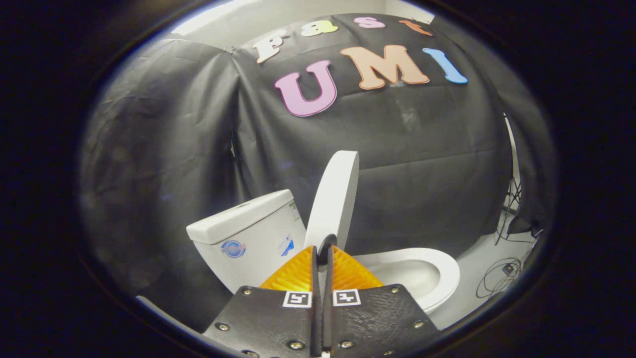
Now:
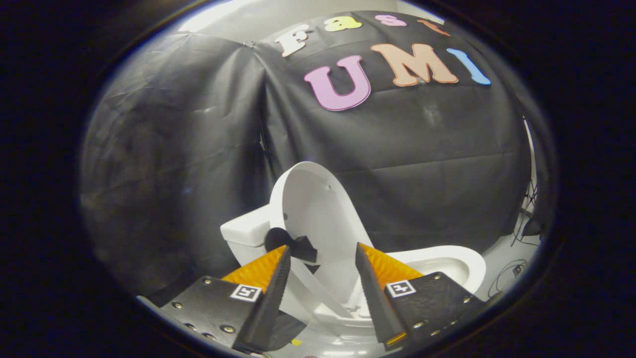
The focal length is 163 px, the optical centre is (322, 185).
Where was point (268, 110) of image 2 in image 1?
[239, 116]
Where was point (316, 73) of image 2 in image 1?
[286, 79]
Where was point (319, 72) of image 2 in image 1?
[289, 78]
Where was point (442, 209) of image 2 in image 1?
[411, 210]
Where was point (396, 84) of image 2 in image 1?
[362, 87]
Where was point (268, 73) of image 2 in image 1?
[242, 79]
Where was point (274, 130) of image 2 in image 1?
[244, 136]
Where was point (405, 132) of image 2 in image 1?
[370, 135]
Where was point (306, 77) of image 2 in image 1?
[276, 84]
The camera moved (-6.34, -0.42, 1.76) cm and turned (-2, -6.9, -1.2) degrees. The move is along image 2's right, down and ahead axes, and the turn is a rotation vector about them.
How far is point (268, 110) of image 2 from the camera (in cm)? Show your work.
Match in image 1: (239, 116)
Lens distortion: too large to triangulate
Depth by eye ≈ 72.7 cm
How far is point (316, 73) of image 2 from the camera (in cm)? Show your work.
Match in image 1: (286, 79)
Lens distortion: too large to triangulate
Depth by eye ≈ 66.4 cm
